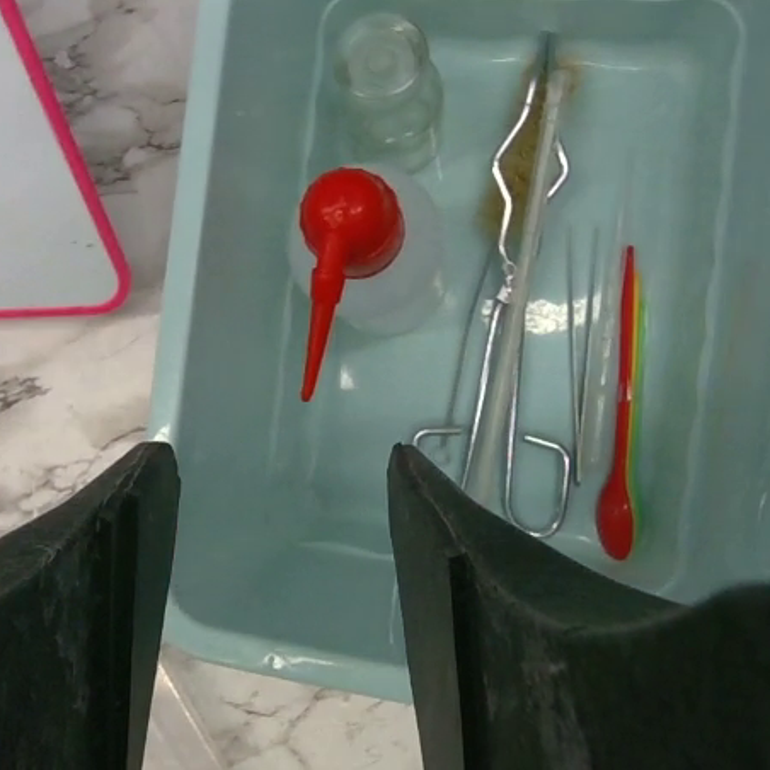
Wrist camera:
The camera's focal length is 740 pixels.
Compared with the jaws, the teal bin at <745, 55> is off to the right.
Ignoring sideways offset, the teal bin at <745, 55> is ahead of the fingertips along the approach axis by 210 mm.
